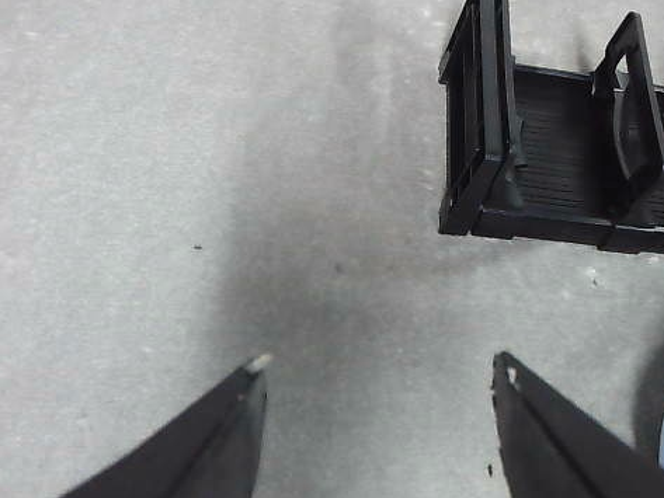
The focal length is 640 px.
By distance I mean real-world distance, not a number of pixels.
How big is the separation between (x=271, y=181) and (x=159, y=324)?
0.097 meters

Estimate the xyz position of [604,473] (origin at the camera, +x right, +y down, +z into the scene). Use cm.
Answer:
(3.4, 2.8, 7.8)

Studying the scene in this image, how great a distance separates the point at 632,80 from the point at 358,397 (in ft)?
0.724

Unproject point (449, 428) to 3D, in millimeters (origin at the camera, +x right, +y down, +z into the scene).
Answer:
(57, 87, 309)

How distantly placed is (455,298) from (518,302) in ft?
0.117

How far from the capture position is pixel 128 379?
304mm

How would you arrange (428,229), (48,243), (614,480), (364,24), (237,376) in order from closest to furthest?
(614,480) < (237,376) < (48,243) < (428,229) < (364,24)

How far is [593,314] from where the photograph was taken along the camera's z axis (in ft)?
1.126

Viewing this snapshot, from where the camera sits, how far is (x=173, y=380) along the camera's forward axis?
30.6 centimetres

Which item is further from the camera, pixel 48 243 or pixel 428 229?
pixel 428 229

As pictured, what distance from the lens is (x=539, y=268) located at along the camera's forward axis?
35.1 cm

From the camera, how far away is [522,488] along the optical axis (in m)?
0.103

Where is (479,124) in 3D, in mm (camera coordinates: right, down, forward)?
(70, -60, 297)

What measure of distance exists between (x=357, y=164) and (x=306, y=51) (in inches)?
3.39

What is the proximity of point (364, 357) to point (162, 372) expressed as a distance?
0.096 metres

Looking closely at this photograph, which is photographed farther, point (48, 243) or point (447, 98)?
point (447, 98)

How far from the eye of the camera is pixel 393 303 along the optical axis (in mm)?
333

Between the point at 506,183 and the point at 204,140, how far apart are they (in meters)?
0.169

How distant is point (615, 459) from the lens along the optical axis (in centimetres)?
8.1

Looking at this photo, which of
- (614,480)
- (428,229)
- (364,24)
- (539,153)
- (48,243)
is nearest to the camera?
(614,480)

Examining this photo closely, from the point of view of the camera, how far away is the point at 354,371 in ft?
1.037

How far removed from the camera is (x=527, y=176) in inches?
14.47
